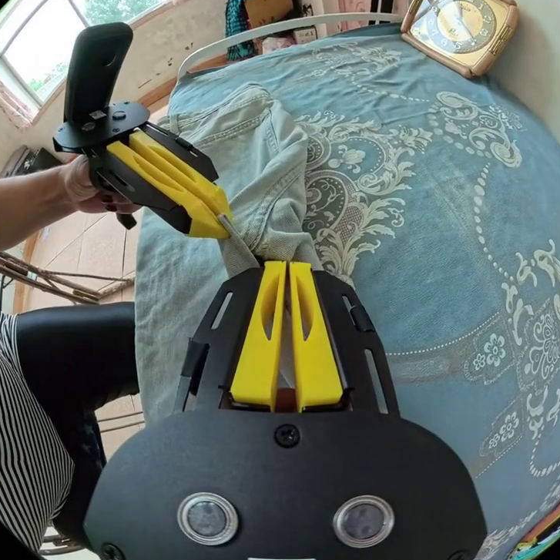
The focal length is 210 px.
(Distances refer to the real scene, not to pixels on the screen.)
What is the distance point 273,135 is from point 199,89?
501 mm

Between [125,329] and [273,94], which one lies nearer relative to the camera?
[125,329]

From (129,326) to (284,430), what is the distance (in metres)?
0.356

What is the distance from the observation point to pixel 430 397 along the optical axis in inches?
7.70

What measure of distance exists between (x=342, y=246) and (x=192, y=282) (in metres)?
0.206

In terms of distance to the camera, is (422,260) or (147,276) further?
(147,276)

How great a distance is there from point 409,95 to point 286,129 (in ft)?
1.107

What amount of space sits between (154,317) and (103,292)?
1286 mm

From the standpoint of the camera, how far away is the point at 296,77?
1.383ft

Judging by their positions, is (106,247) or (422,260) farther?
(106,247)

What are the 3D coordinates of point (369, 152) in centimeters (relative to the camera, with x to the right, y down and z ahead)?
(15.1, -21.6, 30.6)

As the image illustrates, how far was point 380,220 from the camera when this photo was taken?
0.272m

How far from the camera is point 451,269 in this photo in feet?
0.750

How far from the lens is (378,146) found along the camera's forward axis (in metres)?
0.306

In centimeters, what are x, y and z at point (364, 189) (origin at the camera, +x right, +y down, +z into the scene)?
(12.6, -13.5, 28.7)

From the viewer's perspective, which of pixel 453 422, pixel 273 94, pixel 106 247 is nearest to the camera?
pixel 453 422

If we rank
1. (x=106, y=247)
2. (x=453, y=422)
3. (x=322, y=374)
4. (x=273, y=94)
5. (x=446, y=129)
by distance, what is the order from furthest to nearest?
1. (x=106, y=247)
2. (x=273, y=94)
3. (x=446, y=129)
4. (x=453, y=422)
5. (x=322, y=374)

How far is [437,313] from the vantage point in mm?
221

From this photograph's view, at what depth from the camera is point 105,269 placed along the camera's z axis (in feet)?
4.004

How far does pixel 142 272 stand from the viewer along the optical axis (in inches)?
11.51

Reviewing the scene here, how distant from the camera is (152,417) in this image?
227 mm

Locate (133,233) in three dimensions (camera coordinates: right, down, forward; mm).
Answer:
(-978, -300, 1225)

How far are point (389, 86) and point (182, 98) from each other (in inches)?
25.00
